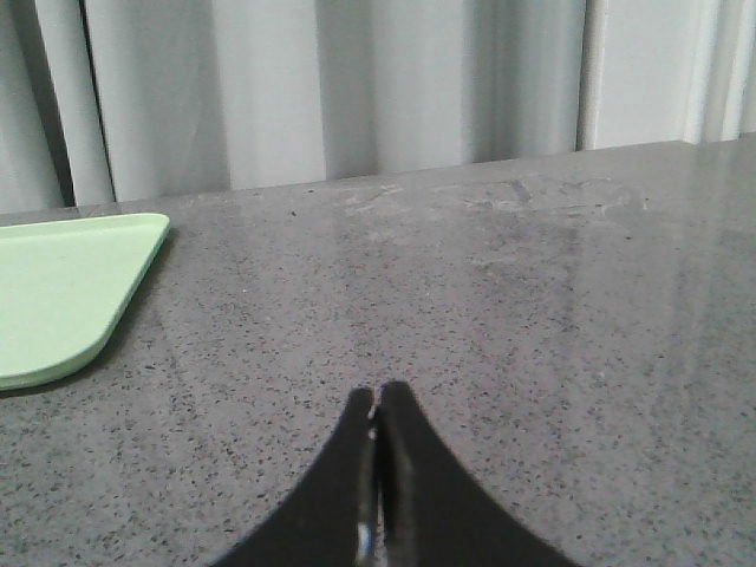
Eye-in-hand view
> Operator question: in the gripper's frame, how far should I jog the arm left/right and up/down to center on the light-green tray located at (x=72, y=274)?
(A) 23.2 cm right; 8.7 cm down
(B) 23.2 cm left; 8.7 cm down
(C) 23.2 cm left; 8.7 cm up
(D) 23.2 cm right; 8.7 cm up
B
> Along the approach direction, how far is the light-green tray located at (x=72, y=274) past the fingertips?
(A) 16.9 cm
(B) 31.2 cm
B
